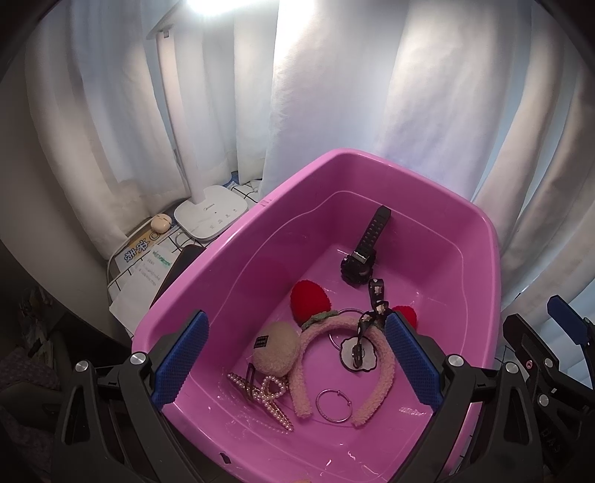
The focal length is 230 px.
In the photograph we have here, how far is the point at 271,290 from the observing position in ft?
0.943

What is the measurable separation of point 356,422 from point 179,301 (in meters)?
0.254

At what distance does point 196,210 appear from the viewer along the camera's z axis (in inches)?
17.41

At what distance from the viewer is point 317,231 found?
0.330 meters

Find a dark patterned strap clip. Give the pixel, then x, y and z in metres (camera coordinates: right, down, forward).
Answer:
(373, 308), at (0.110, 0.081, 0.308)

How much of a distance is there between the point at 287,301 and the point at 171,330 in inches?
8.02

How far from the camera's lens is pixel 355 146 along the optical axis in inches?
11.96

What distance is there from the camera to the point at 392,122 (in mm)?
236

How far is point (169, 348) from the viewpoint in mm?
74

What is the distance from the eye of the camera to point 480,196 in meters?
0.217

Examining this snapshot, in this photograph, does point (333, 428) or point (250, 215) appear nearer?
point (250, 215)

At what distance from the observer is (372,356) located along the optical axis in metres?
0.283

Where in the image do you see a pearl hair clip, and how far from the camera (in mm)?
(269,395), 236 mm

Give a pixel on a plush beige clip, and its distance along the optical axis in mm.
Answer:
(275, 347), 254 mm

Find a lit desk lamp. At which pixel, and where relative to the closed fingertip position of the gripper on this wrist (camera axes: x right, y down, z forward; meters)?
[210, 217], offset (-0.173, -0.104, 0.300)

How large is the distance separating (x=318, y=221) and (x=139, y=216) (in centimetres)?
40.8

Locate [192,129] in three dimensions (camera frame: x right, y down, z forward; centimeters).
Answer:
(-19.9, -23.4, 35.5)

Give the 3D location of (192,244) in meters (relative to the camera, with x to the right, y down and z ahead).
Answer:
(-0.198, -0.014, 0.402)

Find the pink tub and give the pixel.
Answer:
(238, 260)

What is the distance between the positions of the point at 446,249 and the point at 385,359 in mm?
178

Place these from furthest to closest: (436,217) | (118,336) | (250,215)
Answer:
(118,336)
(436,217)
(250,215)

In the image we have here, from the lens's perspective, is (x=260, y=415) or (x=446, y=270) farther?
(x=446, y=270)

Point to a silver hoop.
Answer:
(333, 405)
